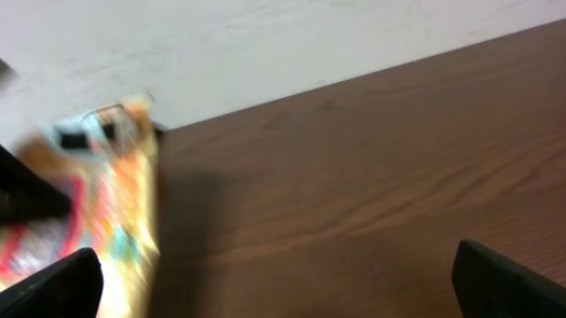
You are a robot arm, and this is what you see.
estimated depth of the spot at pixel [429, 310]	241 millimetres
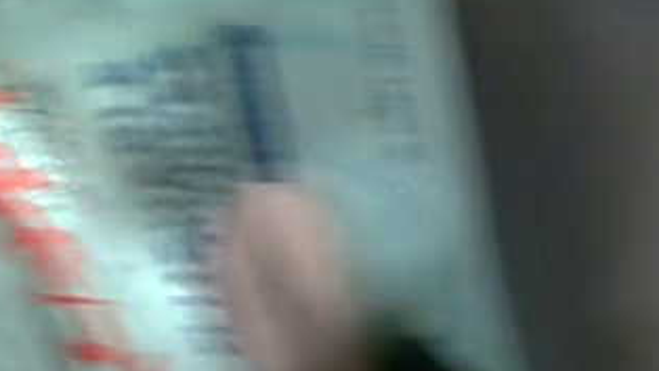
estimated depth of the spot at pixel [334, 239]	84 millimetres
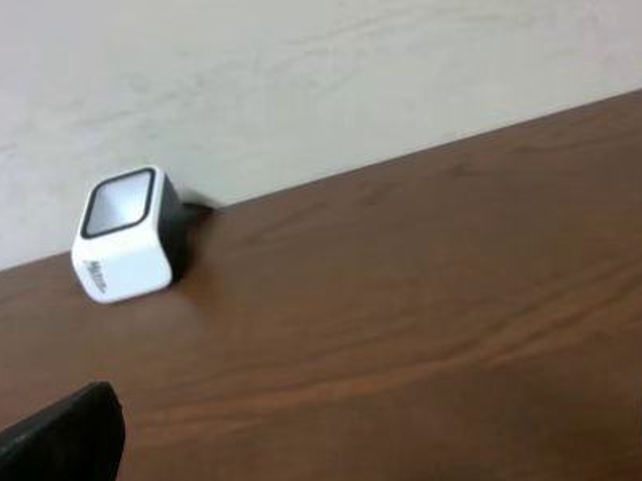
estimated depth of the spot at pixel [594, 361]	276 millimetres
